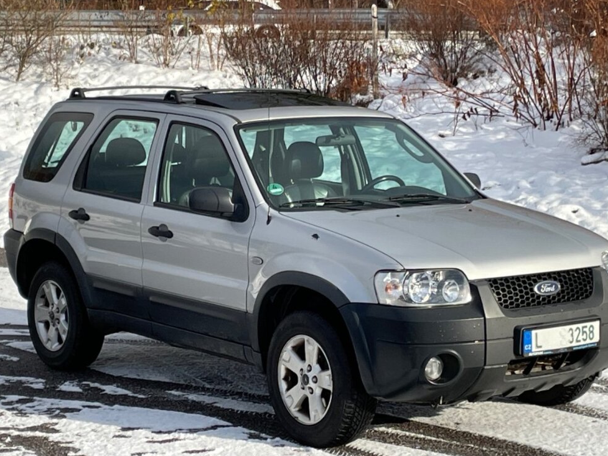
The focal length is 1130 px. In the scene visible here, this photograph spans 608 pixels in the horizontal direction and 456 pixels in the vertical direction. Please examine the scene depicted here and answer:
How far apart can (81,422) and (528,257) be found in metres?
2.53

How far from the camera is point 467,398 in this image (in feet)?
17.3

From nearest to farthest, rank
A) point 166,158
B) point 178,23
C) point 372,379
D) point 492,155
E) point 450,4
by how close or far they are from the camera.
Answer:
point 372,379 → point 166,158 → point 492,155 → point 450,4 → point 178,23

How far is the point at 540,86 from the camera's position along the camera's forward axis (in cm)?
1589

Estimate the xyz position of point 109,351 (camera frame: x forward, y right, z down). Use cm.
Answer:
(793, -136, 87)

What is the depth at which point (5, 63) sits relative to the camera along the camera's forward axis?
23.6m

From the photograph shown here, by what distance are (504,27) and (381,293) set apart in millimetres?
11939

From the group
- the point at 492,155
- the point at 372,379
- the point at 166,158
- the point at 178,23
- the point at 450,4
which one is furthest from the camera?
the point at 178,23

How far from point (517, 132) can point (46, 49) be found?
11.2 meters

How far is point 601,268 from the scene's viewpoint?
560 cm

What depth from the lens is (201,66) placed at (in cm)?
2387

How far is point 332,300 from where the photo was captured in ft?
17.3

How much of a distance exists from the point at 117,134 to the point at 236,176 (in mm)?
1363

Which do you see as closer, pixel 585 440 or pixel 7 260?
pixel 585 440

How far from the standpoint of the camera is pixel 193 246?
615 cm

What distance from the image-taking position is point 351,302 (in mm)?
5185

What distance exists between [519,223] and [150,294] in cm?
213

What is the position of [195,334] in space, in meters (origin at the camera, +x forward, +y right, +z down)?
(6.21, -0.59, 0.59)

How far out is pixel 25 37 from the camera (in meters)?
23.1

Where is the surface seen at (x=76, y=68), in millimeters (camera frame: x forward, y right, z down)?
(23718, -4756, -3328)

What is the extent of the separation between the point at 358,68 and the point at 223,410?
43.3 ft

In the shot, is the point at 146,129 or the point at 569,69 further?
the point at 569,69

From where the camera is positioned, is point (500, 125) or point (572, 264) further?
point (500, 125)
